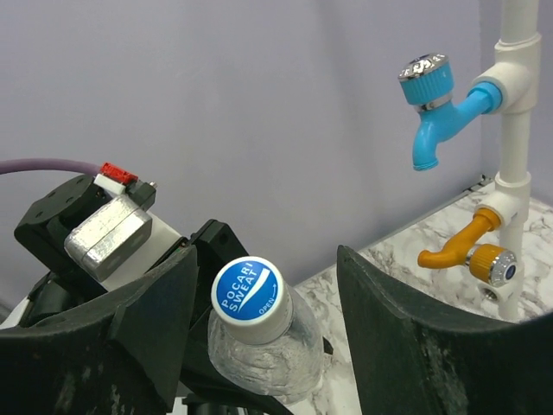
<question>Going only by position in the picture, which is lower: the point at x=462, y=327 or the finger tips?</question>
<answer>The point at x=462, y=327</answer>
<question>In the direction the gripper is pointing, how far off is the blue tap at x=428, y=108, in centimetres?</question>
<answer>15.4</answer>
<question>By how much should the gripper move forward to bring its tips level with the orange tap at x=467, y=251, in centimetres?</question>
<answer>11.0</answer>
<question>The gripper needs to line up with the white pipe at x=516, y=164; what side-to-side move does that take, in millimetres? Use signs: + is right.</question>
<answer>257</answer>
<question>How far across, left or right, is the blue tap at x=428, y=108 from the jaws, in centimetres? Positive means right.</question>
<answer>12.6</answer>
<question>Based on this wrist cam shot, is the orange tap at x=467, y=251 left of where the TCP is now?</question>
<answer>No</answer>
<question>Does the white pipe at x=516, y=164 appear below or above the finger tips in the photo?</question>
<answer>Above</answer>
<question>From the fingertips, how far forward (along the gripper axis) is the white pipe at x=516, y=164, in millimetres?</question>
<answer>182</answer>
